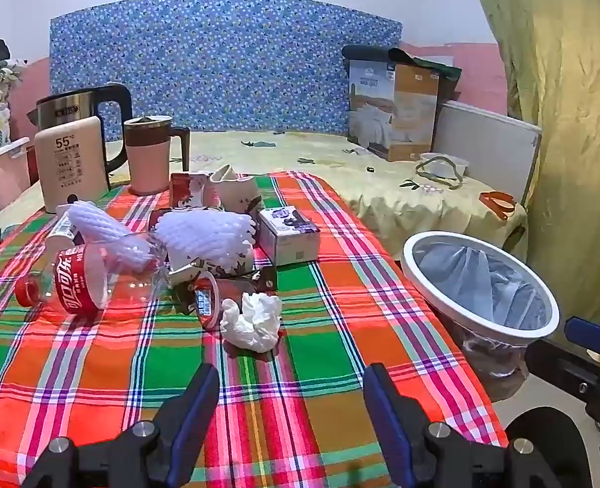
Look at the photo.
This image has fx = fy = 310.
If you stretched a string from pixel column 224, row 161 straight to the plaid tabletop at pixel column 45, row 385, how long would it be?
Approx. 98.3 cm
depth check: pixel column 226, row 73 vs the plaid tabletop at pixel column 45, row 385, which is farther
Pixel column 226, row 73
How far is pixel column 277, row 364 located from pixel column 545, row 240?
Approx. 117.8 cm
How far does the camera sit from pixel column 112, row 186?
Approx. 53.6 cm
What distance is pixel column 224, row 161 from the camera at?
Approx. 104.5 cm
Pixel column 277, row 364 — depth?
Approx. 20.5 cm
